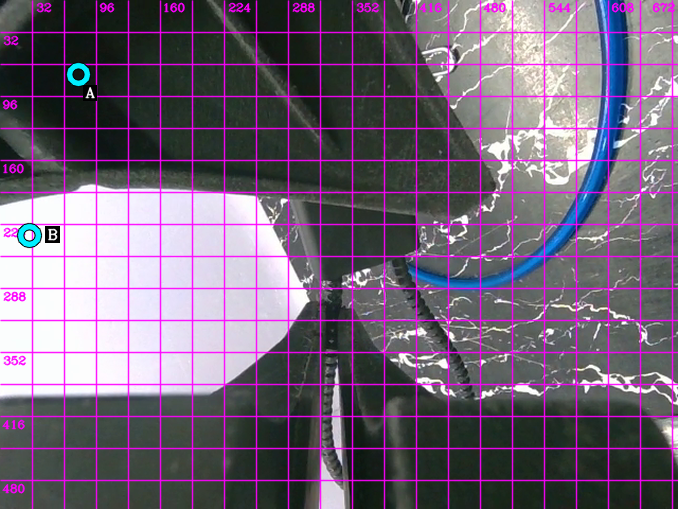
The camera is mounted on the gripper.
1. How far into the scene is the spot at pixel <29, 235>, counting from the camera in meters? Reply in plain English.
The depth is 0.638 m.
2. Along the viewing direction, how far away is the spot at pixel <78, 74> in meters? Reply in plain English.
I'd say 0.079 m.
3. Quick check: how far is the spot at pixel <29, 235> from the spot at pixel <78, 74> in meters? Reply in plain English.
Approximately 0.682 m.
